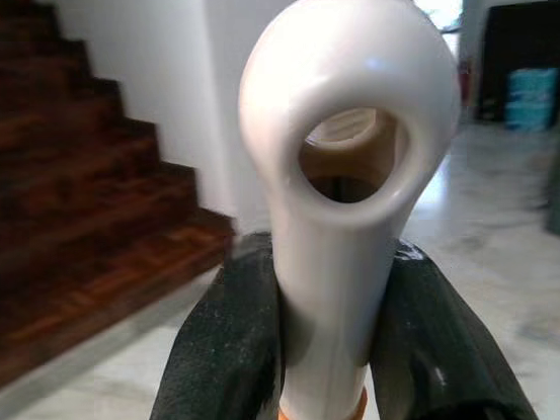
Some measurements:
i need the depth for the spot at (324,143)
6.9 centimeters
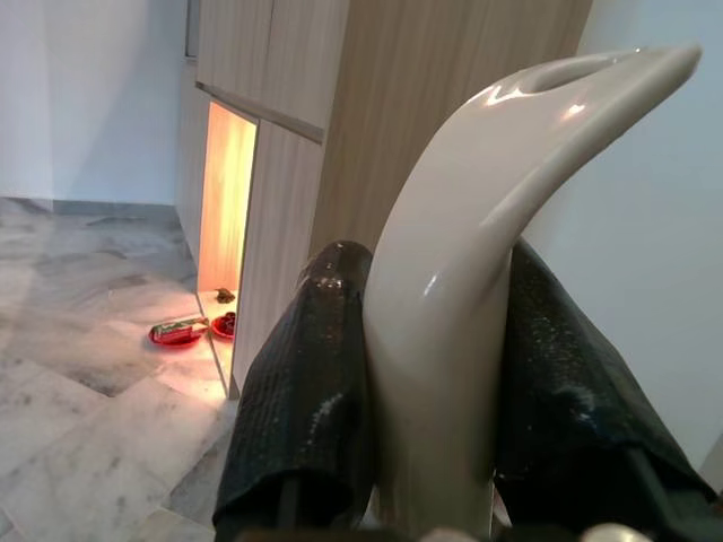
i need the depth for the spot at (359,89)
63.8 centimeters
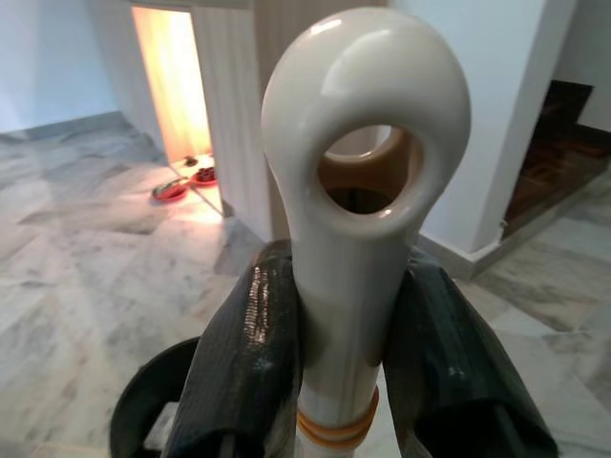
i need the depth for the spot at (226,152)
129.2 centimeters
